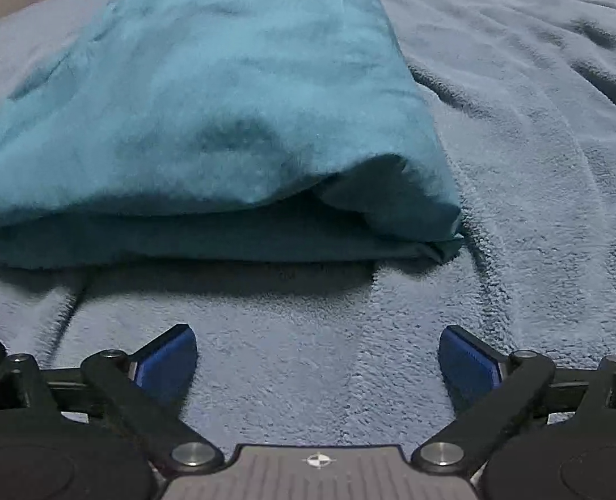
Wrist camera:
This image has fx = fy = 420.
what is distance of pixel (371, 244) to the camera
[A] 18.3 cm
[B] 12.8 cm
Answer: [A] 18.3 cm
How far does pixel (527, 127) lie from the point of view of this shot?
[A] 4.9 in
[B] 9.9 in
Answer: [B] 9.9 in
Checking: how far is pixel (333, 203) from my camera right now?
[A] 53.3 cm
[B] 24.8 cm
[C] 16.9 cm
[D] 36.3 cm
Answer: [C] 16.9 cm
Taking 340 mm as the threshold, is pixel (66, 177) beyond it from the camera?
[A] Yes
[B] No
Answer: [B] No
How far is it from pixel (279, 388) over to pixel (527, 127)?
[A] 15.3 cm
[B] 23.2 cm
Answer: [B] 23.2 cm
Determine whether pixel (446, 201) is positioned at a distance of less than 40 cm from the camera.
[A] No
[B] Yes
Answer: [B] Yes
